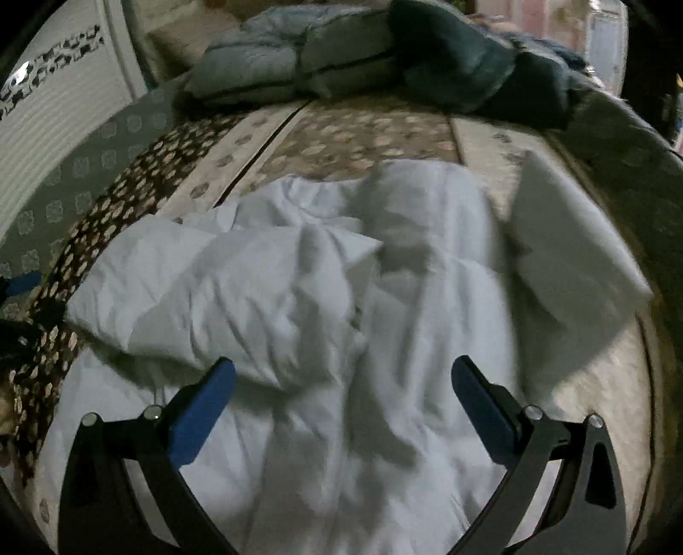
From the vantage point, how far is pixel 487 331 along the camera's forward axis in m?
0.168

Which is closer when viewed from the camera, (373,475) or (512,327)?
(373,475)

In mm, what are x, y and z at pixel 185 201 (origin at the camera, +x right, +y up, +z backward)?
(-311, 160, -448)

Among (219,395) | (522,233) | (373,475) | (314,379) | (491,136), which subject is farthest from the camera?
(491,136)

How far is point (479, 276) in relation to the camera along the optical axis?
0.192m

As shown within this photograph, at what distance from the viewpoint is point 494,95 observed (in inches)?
18.78

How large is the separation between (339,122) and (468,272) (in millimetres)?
517

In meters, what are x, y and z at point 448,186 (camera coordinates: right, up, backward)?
(0.109, 0.093, -0.235)

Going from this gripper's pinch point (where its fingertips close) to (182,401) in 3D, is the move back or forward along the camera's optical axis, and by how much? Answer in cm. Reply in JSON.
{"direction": "back", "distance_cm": 5.8}

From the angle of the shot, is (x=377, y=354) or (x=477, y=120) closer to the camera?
(x=377, y=354)

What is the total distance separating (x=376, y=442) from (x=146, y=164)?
0.936 metres

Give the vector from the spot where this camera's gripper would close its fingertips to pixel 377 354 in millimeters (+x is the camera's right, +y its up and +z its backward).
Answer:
(24, -13, -40)

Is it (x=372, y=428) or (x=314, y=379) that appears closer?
(x=372, y=428)

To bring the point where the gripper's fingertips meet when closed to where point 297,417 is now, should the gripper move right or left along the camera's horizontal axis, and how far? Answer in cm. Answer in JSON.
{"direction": "left", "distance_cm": 3.0}

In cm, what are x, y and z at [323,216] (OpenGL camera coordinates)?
(-1.9, 7.8, -31.4)

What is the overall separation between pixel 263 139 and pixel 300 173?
0.742 feet

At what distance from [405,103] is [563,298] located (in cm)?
66.2

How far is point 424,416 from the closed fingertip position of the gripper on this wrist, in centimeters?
6.6

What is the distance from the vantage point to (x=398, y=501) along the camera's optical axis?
104 mm

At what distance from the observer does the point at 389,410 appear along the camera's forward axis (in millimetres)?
140

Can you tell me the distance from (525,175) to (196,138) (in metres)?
0.847

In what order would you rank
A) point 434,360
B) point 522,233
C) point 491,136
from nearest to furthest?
point 434,360 → point 522,233 → point 491,136

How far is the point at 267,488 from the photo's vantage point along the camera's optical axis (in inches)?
5.25

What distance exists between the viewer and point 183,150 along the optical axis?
0.613 m

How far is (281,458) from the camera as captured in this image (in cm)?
14.6

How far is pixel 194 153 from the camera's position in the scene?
0.578m

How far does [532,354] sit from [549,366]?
0.020 metres
